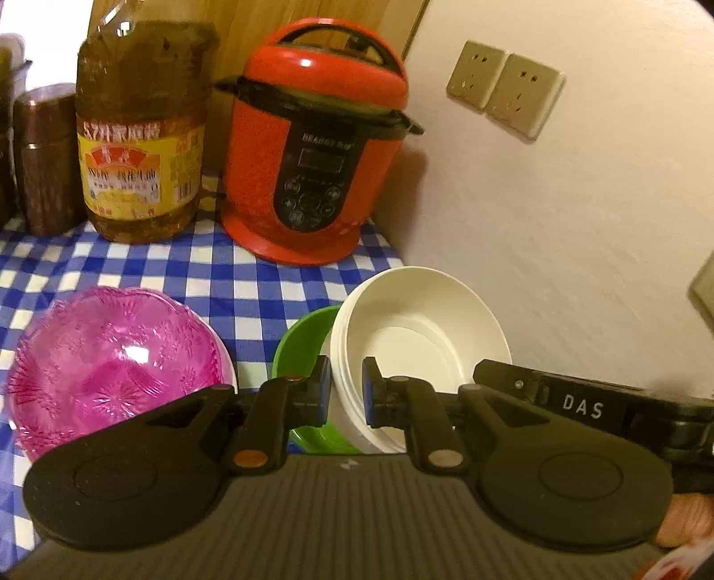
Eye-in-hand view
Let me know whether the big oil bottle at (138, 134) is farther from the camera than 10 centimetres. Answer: Yes
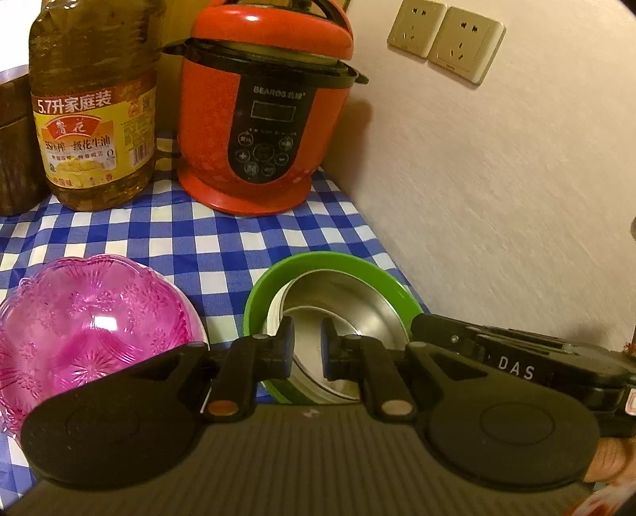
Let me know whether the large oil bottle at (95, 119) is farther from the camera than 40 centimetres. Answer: No
